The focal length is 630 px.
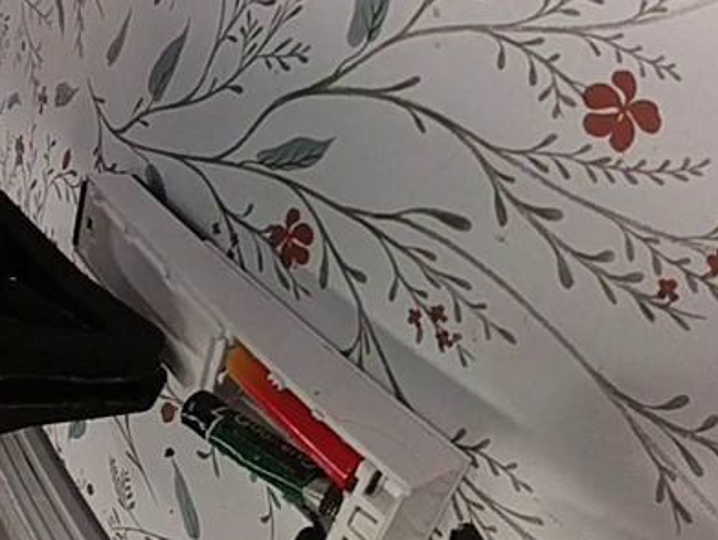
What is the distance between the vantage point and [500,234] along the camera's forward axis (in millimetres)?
118

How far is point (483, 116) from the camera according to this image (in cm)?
11.9

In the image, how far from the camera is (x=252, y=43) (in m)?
0.167

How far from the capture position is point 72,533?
298mm

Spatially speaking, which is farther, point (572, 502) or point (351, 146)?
point (351, 146)

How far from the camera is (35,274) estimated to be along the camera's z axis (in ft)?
0.514

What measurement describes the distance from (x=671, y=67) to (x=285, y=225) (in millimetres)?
101

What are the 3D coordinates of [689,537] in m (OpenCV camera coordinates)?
(0.058, 0.049, 0.094)

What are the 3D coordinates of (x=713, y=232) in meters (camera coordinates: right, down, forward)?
(0.057, -0.005, 0.090)

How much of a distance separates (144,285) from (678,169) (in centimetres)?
13.6

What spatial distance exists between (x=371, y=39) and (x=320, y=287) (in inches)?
2.38

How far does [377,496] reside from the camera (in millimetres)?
116

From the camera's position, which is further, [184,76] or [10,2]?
[10,2]

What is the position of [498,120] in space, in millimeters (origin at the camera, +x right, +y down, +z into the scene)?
(27, -29, 117)

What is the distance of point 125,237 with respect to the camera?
0.566ft

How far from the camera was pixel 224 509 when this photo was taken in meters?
0.190

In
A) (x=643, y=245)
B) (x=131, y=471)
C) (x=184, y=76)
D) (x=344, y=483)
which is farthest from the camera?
(x=131, y=471)

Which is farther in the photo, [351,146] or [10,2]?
[10,2]

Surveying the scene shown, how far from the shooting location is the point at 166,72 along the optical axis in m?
0.201

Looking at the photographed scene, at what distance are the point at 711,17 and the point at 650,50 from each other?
0.012 m

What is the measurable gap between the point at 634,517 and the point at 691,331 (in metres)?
0.036

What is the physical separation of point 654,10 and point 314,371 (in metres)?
0.100

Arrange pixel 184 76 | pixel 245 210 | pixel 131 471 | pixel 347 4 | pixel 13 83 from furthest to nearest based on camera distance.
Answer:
pixel 13 83
pixel 131 471
pixel 184 76
pixel 245 210
pixel 347 4
